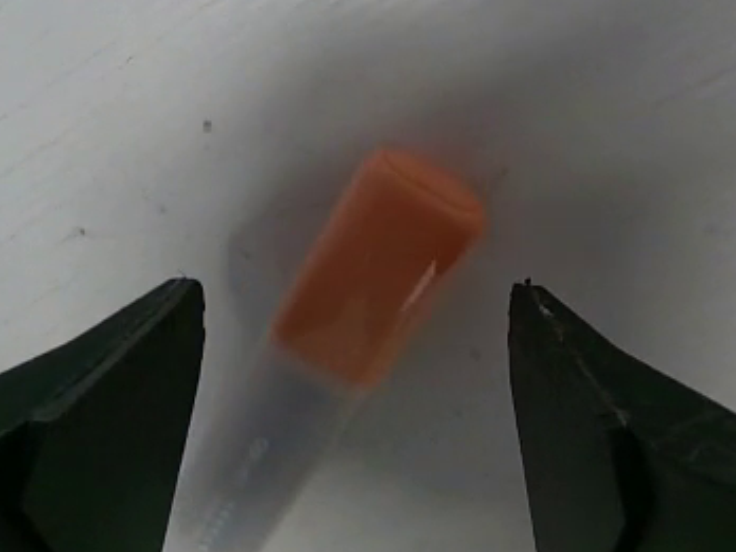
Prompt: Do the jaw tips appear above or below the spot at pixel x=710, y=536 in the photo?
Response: above

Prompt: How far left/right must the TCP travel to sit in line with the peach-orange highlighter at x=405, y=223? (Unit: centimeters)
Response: 0.9 cm right

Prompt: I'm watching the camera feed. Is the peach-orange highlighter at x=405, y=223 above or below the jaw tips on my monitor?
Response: above

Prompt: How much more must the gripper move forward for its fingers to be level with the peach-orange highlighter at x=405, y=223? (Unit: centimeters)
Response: ~0.6 cm

